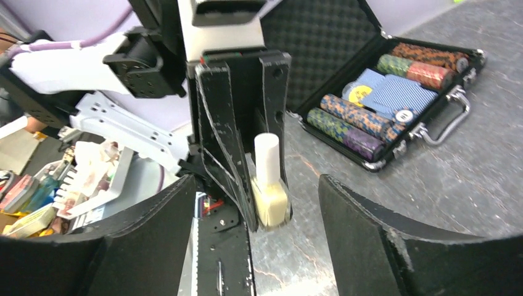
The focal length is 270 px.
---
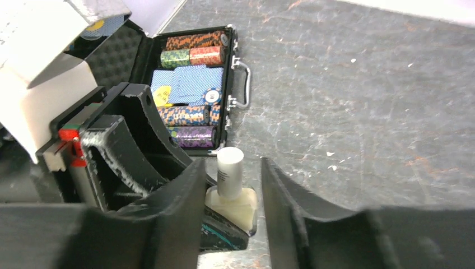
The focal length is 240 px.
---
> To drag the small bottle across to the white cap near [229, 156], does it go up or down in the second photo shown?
up
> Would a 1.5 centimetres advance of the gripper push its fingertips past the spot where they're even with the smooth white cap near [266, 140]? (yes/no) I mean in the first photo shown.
no
